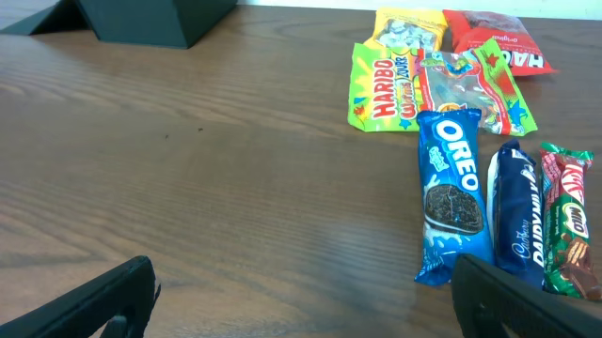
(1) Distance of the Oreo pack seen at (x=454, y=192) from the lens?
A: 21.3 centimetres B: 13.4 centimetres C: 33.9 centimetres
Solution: A
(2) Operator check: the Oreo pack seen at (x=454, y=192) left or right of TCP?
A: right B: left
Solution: A
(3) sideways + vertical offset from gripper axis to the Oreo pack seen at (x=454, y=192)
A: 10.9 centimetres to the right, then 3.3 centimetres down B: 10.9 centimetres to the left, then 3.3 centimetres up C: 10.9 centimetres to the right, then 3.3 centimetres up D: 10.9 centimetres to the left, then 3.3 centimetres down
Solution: A
